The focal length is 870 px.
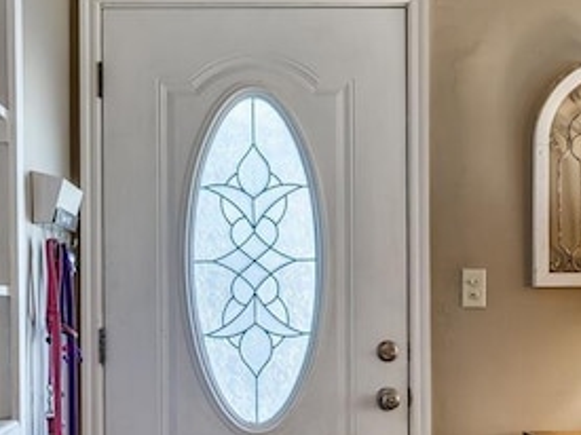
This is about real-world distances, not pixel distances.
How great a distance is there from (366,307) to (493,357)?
0.41 meters

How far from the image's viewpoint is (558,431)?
8.45ft

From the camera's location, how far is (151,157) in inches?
102

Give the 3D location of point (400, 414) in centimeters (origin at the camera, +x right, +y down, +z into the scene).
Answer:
(33, 59, 257)

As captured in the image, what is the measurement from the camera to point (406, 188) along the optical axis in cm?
264

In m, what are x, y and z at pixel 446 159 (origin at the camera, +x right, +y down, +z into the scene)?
(0.46, -0.17, 2.66)

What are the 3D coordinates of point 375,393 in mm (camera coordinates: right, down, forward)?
(253, 529, 2571)

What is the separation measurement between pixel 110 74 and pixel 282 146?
55 cm

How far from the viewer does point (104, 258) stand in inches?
101

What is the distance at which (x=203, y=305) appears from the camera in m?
2.57

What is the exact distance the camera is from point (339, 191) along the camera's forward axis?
263 cm

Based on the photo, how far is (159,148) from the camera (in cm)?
261

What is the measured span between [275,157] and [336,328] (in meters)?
0.55

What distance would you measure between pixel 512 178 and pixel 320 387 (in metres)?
0.84

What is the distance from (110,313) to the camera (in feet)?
8.33

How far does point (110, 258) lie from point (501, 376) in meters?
1.22

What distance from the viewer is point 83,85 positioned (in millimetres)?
2582

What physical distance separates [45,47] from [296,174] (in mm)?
811
